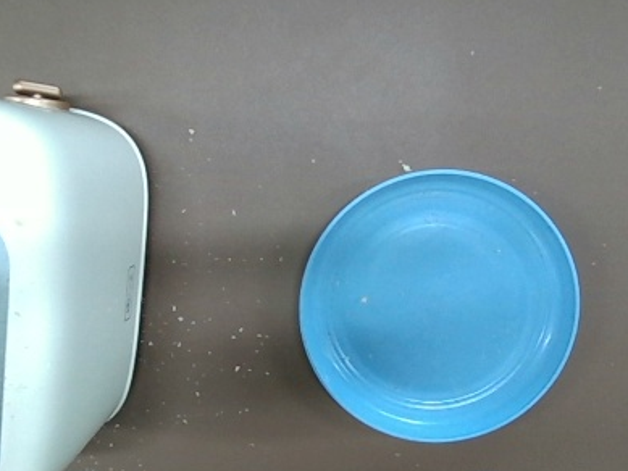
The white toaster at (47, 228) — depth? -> 0.299 m.
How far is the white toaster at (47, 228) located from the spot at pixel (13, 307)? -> 0.041 m.
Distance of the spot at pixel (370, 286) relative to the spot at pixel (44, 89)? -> 0.255 m.
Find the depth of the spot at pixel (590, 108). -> 0.447 m.
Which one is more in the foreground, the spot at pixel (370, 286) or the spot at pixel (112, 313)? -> The spot at pixel (112, 313).
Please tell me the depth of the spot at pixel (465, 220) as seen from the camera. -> 0.448 m.
